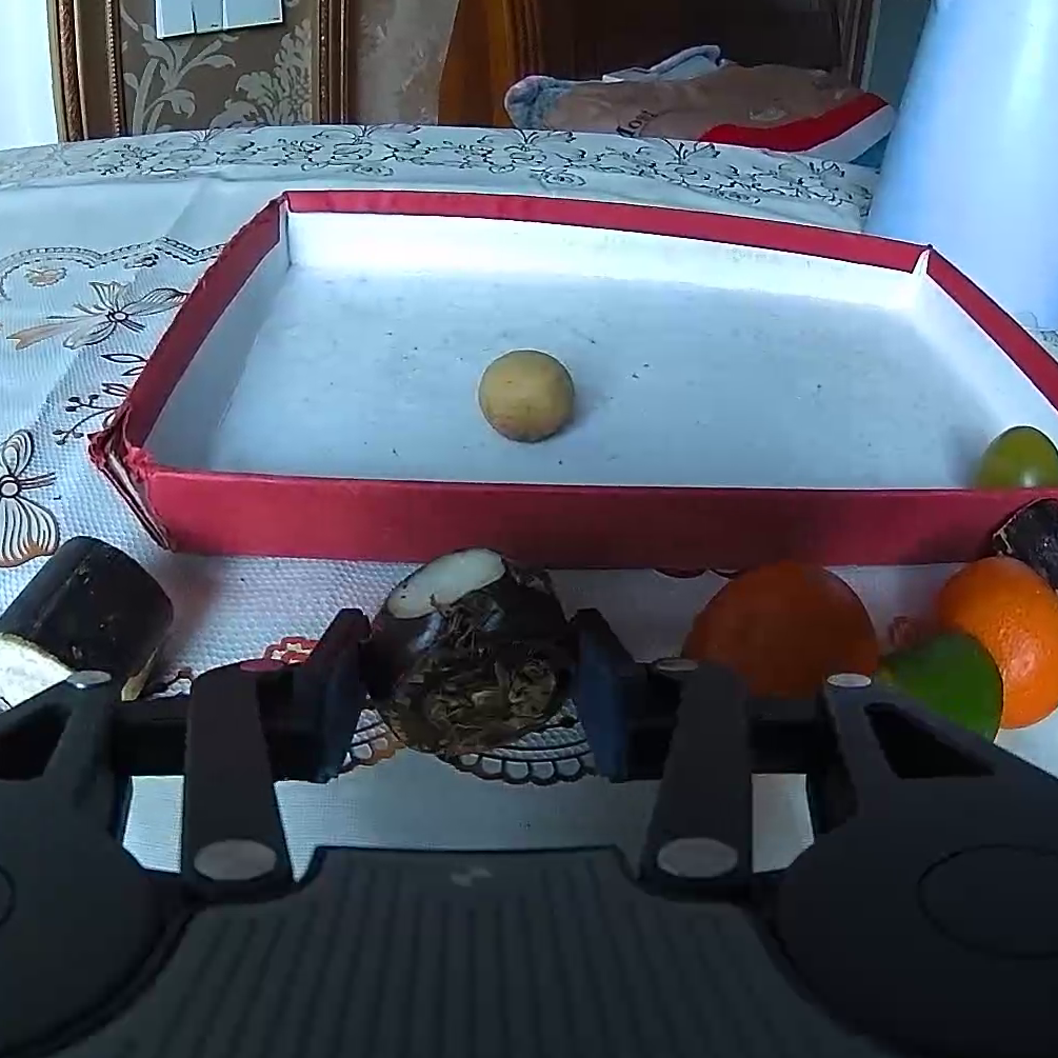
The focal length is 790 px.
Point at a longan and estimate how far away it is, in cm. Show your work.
Pixel: (526, 395)
Opposite edges: (484, 417), (570, 374)
Apparent span = sqrt((570 - 484)^2 + (417 - 374)^2) = 96 px
True span ≈ 2.9 cm
Distance from the camera = focal length * true span / apparent span = 790 * 2.9 / 96 = 23.9 cm
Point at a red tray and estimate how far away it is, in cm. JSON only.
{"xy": [645, 524], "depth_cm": 18.6}
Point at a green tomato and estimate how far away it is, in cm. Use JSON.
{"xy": [1019, 458], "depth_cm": 20.5}
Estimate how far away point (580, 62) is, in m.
1.226
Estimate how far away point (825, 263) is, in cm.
34.6
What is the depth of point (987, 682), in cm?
13.6
